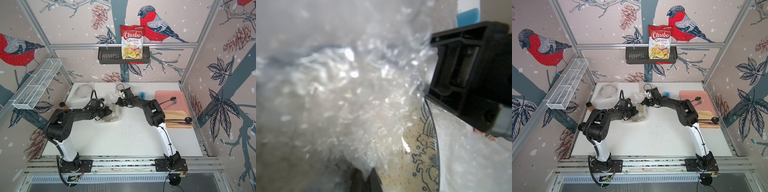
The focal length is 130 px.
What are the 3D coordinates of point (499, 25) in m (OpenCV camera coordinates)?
(0.076, -0.044, 0.100)

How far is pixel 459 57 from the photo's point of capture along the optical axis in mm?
116

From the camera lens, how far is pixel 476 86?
0.110 meters

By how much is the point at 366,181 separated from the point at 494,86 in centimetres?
10.8

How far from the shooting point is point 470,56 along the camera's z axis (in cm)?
11.0

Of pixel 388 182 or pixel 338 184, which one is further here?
pixel 388 182

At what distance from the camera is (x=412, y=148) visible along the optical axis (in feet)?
0.413

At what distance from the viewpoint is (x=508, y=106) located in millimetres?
91

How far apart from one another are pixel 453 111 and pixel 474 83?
0.025m

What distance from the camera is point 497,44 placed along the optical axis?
4.07 inches

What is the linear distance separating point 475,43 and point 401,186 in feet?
0.409

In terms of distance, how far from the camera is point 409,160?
0.124m

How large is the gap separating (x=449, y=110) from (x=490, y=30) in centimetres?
5.7

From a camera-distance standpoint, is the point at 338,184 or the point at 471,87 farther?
the point at 471,87

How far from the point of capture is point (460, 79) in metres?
0.114

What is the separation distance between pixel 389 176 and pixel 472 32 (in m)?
0.127

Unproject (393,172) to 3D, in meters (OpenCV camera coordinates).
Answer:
(0.008, 0.065, 0.119)

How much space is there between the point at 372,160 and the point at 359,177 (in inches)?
0.79

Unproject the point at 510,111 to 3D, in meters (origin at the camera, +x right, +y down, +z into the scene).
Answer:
(0.074, 0.009, 0.090)

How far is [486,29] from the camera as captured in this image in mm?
100
